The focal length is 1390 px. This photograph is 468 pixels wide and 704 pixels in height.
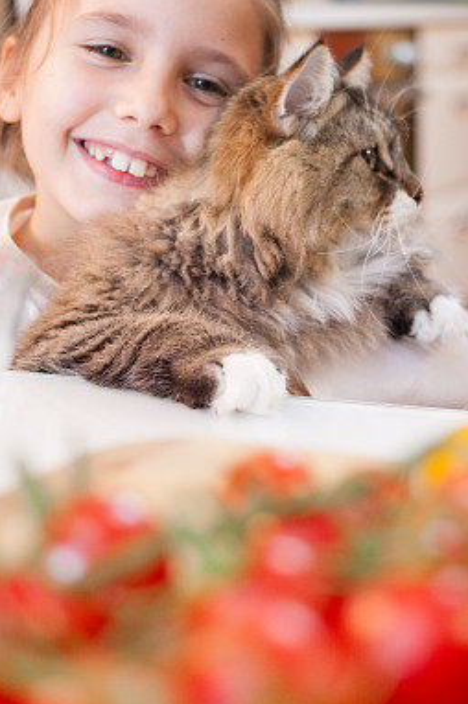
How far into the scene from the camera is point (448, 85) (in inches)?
130

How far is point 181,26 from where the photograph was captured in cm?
105

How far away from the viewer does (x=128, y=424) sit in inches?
29.6

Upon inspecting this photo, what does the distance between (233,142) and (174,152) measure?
11 cm

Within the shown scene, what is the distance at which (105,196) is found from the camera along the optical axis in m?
1.06

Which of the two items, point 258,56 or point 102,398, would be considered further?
point 258,56

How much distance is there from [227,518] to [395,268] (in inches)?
22.1

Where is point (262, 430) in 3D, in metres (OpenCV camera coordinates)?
(0.02, 0.04, 0.73)

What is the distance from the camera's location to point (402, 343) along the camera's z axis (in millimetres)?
976

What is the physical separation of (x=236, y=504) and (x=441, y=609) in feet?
0.47

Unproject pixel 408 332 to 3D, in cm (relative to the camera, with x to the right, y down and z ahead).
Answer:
(12, -1, 96)

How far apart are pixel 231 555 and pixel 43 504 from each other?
0.18 ft

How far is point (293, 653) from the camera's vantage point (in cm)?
34

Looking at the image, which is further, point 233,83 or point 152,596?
point 233,83

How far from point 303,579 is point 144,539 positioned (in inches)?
2.2

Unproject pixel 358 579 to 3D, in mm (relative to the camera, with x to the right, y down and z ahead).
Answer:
(35, 64, 393)

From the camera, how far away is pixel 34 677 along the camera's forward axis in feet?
1.07

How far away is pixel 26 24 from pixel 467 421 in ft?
1.96

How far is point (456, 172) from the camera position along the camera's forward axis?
3.37 metres

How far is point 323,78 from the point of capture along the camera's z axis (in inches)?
37.4

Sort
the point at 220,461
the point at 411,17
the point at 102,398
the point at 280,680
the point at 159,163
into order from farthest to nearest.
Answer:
1. the point at 411,17
2. the point at 159,163
3. the point at 102,398
4. the point at 220,461
5. the point at 280,680

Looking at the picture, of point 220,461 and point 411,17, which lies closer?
point 220,461

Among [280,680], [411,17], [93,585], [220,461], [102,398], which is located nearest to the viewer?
[280,680]
